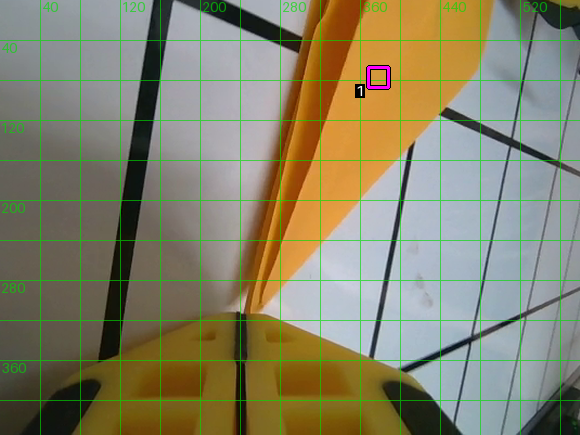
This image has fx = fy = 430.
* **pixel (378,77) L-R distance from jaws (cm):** right: 4
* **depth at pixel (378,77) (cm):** 12
